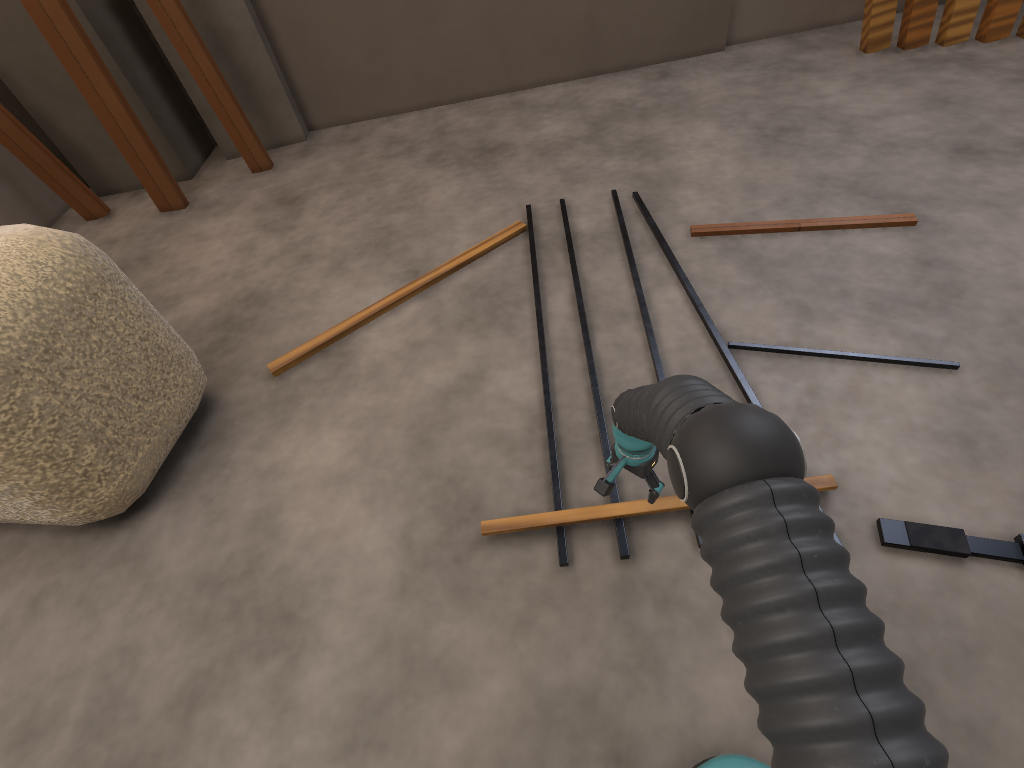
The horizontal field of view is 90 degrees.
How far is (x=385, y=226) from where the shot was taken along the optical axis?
1.930m

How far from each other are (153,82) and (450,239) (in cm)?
175.8

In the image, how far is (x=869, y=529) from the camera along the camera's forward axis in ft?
3.101

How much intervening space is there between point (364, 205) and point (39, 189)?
64.59 inches

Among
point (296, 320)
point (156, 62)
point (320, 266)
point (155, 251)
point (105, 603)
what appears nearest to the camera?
point (105, 603)

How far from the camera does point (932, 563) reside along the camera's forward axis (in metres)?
0.892

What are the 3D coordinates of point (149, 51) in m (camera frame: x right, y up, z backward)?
(-1.670, 1.532, -2.341)

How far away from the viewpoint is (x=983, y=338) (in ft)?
3.880

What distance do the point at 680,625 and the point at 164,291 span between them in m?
2.005

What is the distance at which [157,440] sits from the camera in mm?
1213

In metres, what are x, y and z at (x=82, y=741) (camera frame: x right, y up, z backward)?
(-0.774, -0.644, -0.916)

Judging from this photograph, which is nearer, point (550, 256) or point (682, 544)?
point (682, 544)

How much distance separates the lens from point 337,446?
1269 mm

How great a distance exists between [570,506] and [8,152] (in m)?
2.926

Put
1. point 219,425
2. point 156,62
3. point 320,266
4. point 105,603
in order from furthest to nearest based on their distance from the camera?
point 156,62
point 320,266
point 219,425
point 105,603

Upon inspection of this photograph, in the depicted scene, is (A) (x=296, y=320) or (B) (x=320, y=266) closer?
(A) (x=296, y=320)

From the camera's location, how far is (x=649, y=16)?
2404 mm

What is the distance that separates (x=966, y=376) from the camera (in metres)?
1.124

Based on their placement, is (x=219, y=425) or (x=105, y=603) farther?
(x=219, y=425)

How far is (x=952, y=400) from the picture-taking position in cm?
109.1

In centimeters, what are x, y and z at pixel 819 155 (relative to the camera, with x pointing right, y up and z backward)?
(108.3, 80.5, -179.0)

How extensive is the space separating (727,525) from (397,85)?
2.800m

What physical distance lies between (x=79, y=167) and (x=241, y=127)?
34.34 inches
